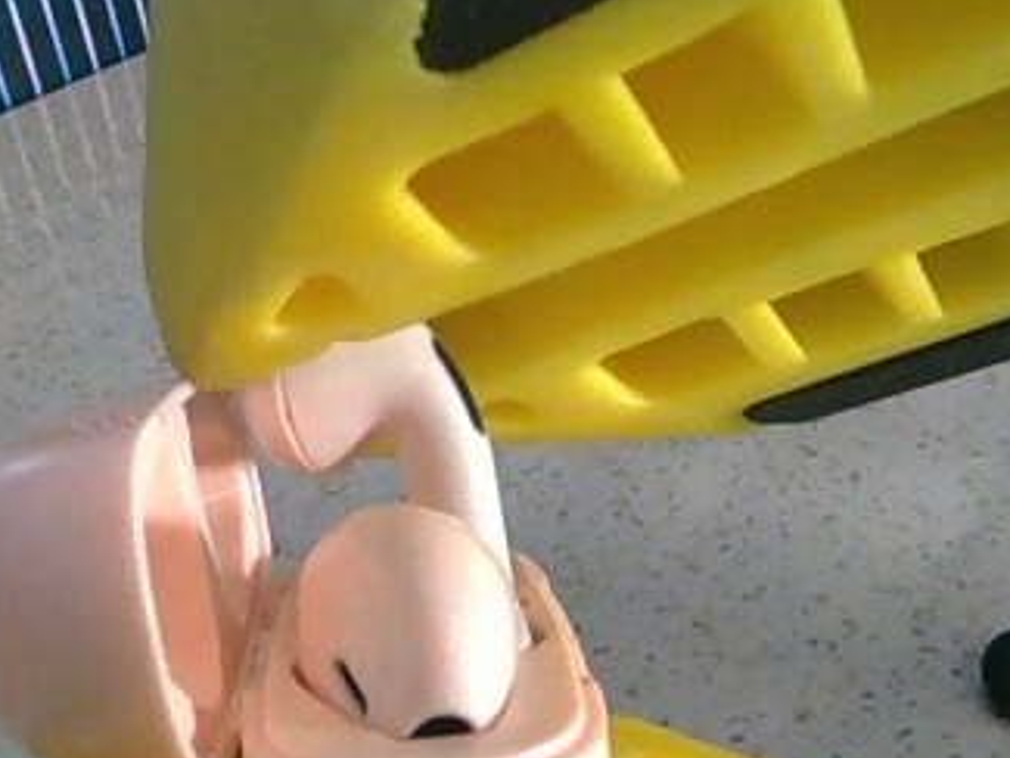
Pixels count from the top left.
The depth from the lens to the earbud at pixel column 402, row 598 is 64 millimeters.
